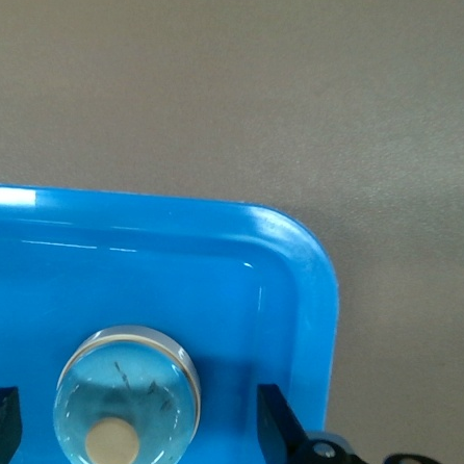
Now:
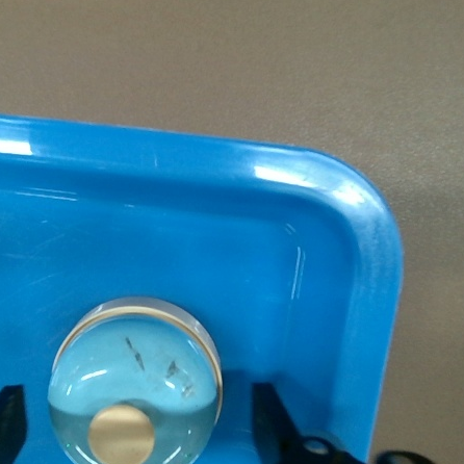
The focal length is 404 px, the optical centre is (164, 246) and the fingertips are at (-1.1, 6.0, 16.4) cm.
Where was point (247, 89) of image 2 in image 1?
[212, 148]
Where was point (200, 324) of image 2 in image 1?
[180, 346]
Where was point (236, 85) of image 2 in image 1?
[203, 145]
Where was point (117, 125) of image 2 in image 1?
[102, 189]
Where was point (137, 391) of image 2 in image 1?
[124, 406]
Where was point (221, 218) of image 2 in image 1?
[192, 257]
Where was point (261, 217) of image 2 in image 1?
[226, 255]
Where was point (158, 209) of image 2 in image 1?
[142, 251]
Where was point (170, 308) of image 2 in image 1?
[153, 334]
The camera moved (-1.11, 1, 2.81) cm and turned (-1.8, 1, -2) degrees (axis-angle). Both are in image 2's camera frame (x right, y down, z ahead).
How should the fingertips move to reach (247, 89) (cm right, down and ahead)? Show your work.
Match in image 1: (212, 148)
Lens distortion: small
Corrected for the turn = (212, 148) rotated by (1.8, -1, 2) degrees = (209, 136)
Parallax in y = 136 - 89 = 47 px
Pixels from centre = 136 - 246 = -110 px
Depth = (focal length × move down - pixels from centre × move ahead) / parallax = (404 × 1 - (-110) × 2.81) / 47 = (404 - (-309.1)) / 47 = 713.1 / 47 = 15.2 cm
Right of the camera = (x - centre x) × depth / focal length = (247 - 164) × 15.2 / 404 = 3.1 cm
Down from the camera = (y - centre y) × depth / focal length = (89 - 246) × 15.2 / 404 = -5.9 cm
From the fingertips = (right, down, depth) - fingertips = (3.1, -5.9, 15.2) - (-1.1, 6.0, 16.4) = (4.2, -11.9, -1.2) cm
Is that point where the fingertips would close? no
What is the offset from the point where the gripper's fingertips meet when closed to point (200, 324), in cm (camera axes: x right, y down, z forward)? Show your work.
Match in image 1: (180, 346)
Lens distortion: small
Corrected for the turn = (180, 346) rotated by (1.8, -1, 2) degrees = (170, 333)
Parallax in x = 170 - 200 = -30 px
Pixels from centre = 170 - 164 = 6 px
Depth = (focal length × move right - pixels from centre × move ahead) / parallax = (404 × (-1.11) - 6 × 2.81) / (-30) = (-448.44 - 16.86) / (-30) = -465.3 / (-30) = 15.5 cm
Right of the camera = (x - centre x) × depth / focal length = (200 - 164) × 15.5 / 404 = 1.4 cm
Down from the camera = (y - centre y) × depth / focal length = (324 - 246) × 15.5 / 404 = 3.0 cm
From the fingertips = (right, down, depth) - fingertips = (1.4, 3.0, 15.5) - (-1.1, 6.0, 16.4) = (2.5, -3.0, -0.9) cm
Is that point where the fingertips would close? no
